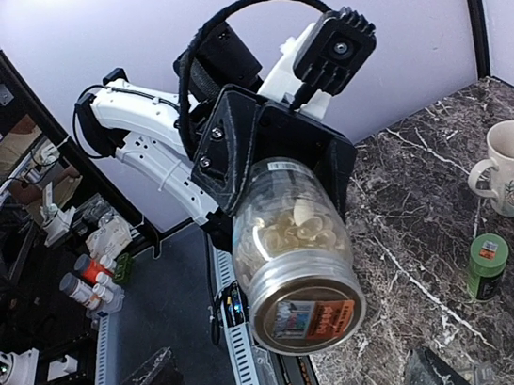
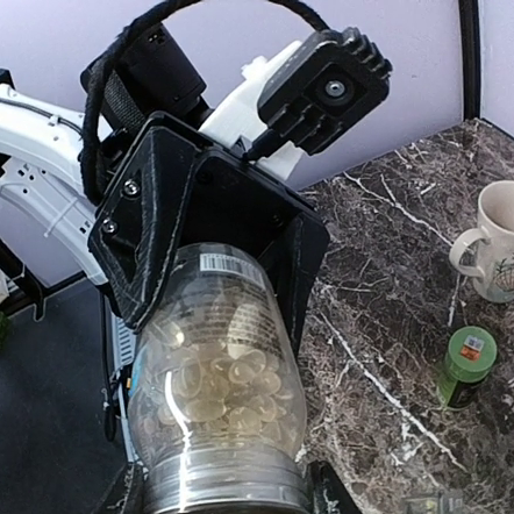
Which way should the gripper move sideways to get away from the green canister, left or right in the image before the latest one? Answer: Left
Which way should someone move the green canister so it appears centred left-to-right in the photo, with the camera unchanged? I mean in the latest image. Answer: Left
